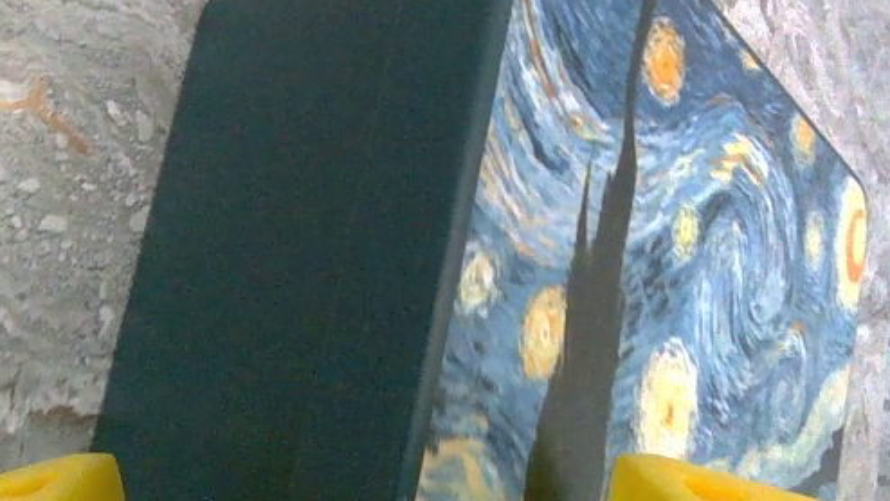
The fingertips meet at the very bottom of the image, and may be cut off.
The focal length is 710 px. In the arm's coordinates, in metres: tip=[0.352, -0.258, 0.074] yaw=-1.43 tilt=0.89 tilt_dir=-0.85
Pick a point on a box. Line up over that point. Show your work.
Box: pixel (292, 245)
Where the gripper would land: (356, 489)
Offset right in the picture ≈ -0.004 m
Offset up in the picture ≈ 0.032 m
Picture right, in the arm's axes = (cos(yaw), sin(yaw)) = (cos(-1.43), sin(-1.43)) = (0.140, -0.990)
Picture up, in the arm's axes = (-sin(yaw), cos(yaw)) = (0.990, 0.140)
Move = offset right × picture right + offset up × picture up = -0.004 × (0.140, -0.990) + 0.032 × (0.990, 0.140) = (0.031, 0.008) m
New position = tip + move = (0.352, -0.258) + (0.031, 0.008) = (0.383, -0.250) m
Length of the move = √(0.031² + 0.008²) = 0.032 m
Lined up before the move (within 0.02 m)? 0.032 ≥ 0.02, so no
